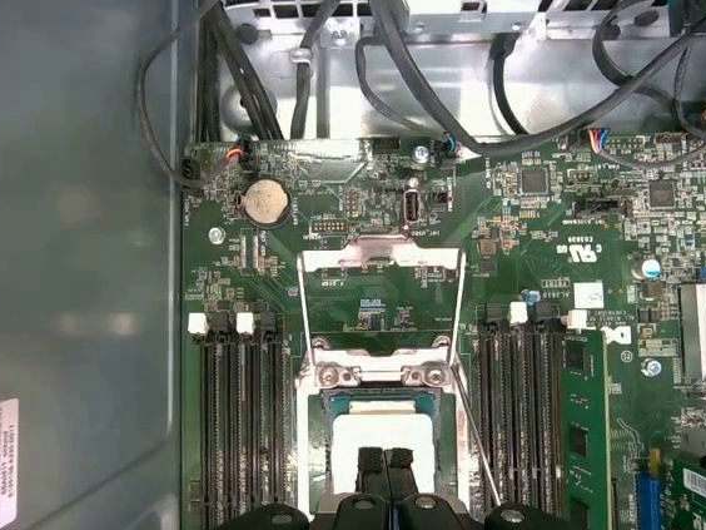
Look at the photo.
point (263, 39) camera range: 25 cm.
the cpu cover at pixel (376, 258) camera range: 23 cm.
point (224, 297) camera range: 23 cm.
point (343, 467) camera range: 21 cm.
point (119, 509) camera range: 17 cm.
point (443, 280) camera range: 22 cm.
